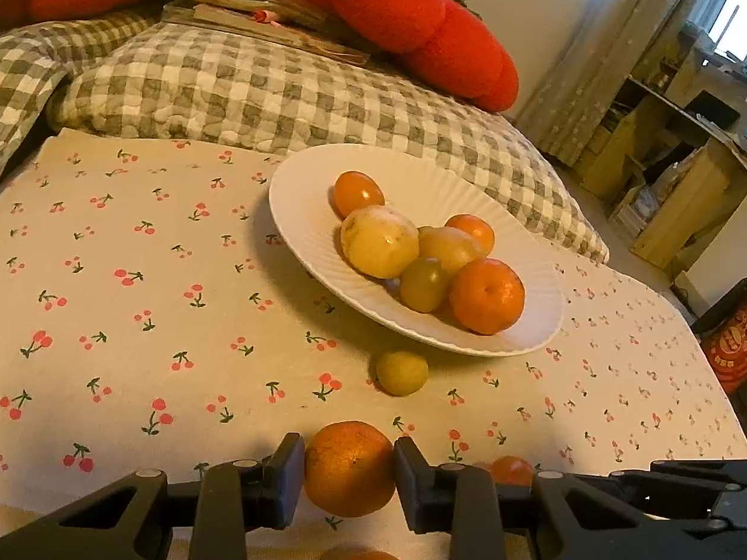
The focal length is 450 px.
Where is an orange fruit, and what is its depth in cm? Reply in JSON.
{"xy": [349, 458], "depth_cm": 14.1}
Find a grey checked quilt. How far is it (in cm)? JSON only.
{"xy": [170, 82], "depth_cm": 29.7}
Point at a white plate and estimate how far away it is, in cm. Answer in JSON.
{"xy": [419, 189], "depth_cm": 34.4}
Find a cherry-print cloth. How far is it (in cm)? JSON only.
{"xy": [123, 313], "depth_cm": 21.2}
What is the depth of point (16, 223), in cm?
22.0
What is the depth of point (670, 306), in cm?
51.2
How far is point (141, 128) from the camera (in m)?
0.305
